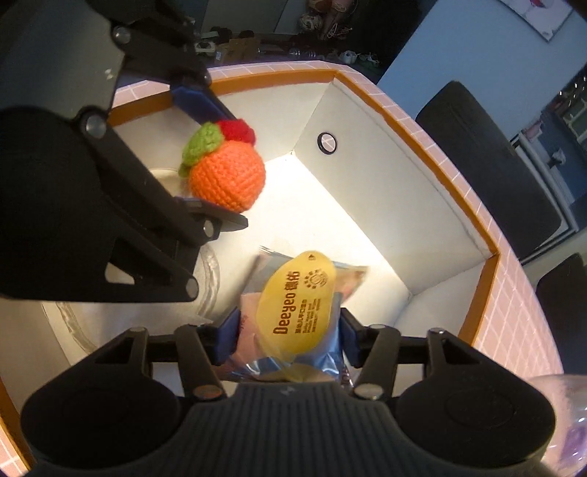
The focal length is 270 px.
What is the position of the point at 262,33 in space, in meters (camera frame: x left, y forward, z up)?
(0.264, 1.820, 1.823)

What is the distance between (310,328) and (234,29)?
2362 mm

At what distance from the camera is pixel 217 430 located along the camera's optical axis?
4.5cm

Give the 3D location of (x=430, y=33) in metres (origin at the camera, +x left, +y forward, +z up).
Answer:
(-0.831, 1.126, 1.294)

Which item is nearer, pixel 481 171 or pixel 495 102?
pixel 481 171

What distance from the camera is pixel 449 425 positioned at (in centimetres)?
4.3

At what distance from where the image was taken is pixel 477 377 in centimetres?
5.3

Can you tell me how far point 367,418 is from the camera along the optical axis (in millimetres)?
49

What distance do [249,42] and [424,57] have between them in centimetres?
111.6

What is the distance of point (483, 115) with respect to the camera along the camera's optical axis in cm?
41.0

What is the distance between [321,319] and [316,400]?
6.2 cm

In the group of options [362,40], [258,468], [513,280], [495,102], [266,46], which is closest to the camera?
[258,468]

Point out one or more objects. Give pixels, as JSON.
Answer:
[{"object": "silver wipes packet", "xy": [297, 312]}]

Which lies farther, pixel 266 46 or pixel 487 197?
pixel 266 46

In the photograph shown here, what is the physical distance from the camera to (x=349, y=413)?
0.050 m

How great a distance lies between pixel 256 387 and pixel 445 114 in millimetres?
587

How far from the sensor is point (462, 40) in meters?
1.013

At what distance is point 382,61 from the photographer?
2.528 m
